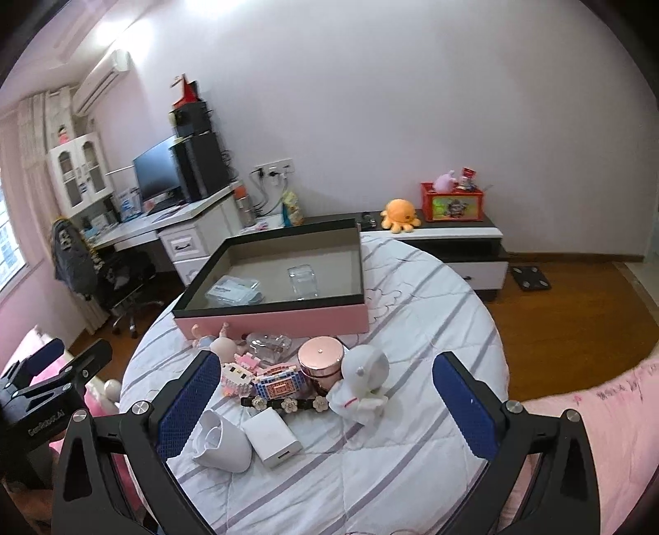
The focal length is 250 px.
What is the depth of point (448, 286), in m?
0.346
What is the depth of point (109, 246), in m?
1.350
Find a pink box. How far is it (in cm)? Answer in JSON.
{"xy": [330, 247], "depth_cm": 50.1}
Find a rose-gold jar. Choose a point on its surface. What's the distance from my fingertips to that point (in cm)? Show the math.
Where the fingertips would meet: at (326, 352), depth: about 12.9 cm
Rose-gold jar: at (319, 355), depth: about 23.4 cm
Forward = object depth - fingertip depth = 23.4 - 12.9 = 10.5 cm
Right of the fingertips: about -0.6 cm
Down from the fingertips: about 3.3 cm
Distance = sqrt(forward^2 + right^2 + down^2) = sqrt(10.5^2 + (-0.6)^2 + 3.3^2) = 11.0 cm
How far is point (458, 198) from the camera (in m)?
1.123
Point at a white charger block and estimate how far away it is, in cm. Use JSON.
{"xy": [268, 433], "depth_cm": 20.1}
